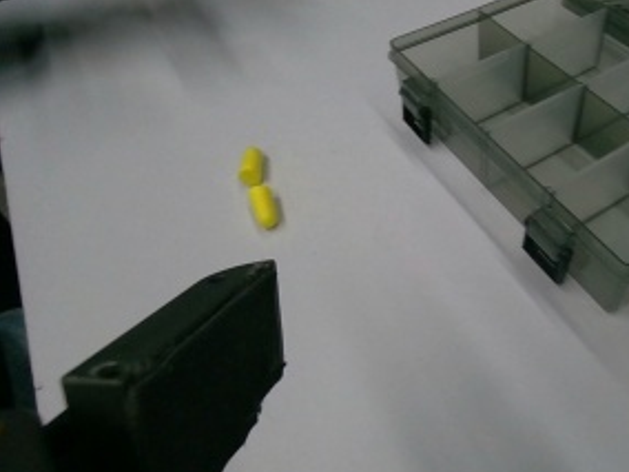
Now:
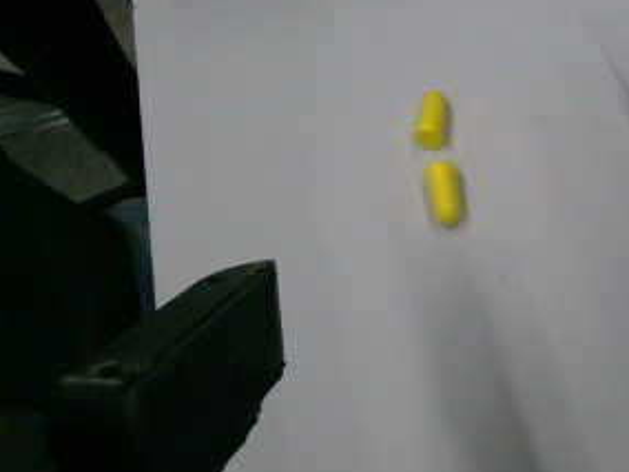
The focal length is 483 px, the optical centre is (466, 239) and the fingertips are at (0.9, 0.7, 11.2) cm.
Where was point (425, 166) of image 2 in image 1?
[249, 194]
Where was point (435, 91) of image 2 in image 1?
[251, 146]
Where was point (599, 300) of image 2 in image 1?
[384, 251]
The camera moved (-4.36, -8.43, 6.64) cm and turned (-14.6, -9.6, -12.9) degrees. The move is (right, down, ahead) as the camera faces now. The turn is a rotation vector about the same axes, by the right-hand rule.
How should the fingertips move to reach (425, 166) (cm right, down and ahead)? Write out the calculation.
Same point in image 1: (249, 194)
Lens distortion: small
Without the rotation = (249, 194) rotated by (14.6, 9.6, 12.9) degrees = (358, 31)
Shift in y = 31 − 166 = -135 px
Pixels from centre = 31 − 239 = -208 px
Depth = (focal length × move down − pixels from centre × move ahead) / shift = (483 × (-8.43) − (-208) × 6.64) / (-135) = (-4071.69 − (-1381.12)) / (-135) = -2690.57 / (-135) = 19.9 cm
Right of the camera = (x − centre x) × depth / focal length = (425 − 466) × 19.9 / 483 = -1.7 cm
Down from the camera = (y − centre y) × depth / focal length = (166 − 239) × 19.9 / 483 = -3.0 cm
From the fingertips = (right, down, depth) − fingertips = (-1.7, -3.0, 19.9) − (0.9, 0.7, 11.2) = (-2.6, -3.7, 8.7) cm
Would closing now pinch that exact spot? no
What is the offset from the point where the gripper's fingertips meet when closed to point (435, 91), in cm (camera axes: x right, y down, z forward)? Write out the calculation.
Same point in image 1: (251, 146)
Lens distortion: small
Without the rotation = (251, 146) rotated by (14.6, 9.6, 12.9) degrees = (367, -21)
Shift in y = -21 − 91 = -112 px
Pixels from centre = -21 − 239 = -260 px
Depth = (focal length × move down − pixels from centre × move ahead) / shift = (483 × (-8.43) − (-260) × 6.64) / (-112) = (-4071.69 − (-1726.4)) / (-112) = -2345.29 / (-112) = 20.9 cm
Right of the camera = (x − centre x) × depth / focal length = (435 − 466) × 20.9 / 483 = -1.3 cm
Down from the camera = (y − centre y) × depth / focal length = (91 − 239) × 20.9 / 483 = -6.4 cm
From the fingertips = (right, down, depth) − fingertips = (-1.3, -6.4, 20.9) − (0.9, 0.7, 11.2) = (-2.2, -7.1, 9.7) cm
Would closing now pinch that exact spot? no
